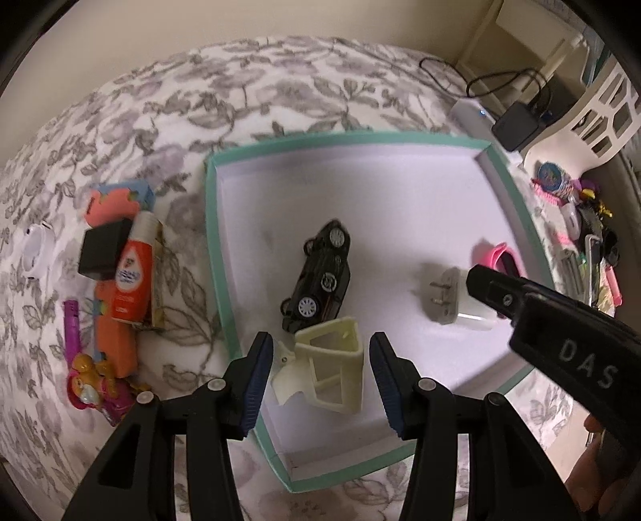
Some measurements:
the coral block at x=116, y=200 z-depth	14.5 centimetres.
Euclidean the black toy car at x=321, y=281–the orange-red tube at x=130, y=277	12.0 centimetres.
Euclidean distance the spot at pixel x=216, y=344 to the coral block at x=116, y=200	14.6 centimetres.
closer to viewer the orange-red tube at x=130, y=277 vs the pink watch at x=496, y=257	The orange-red tube.
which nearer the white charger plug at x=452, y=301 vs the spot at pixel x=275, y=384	The spot at pixel x=275, y=384.
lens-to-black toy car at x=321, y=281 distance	13.6 centimetres.
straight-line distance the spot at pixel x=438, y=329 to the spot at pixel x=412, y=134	16.9 centimetres.
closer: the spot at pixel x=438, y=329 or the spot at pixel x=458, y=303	The spot at pixel x=458, y=303.
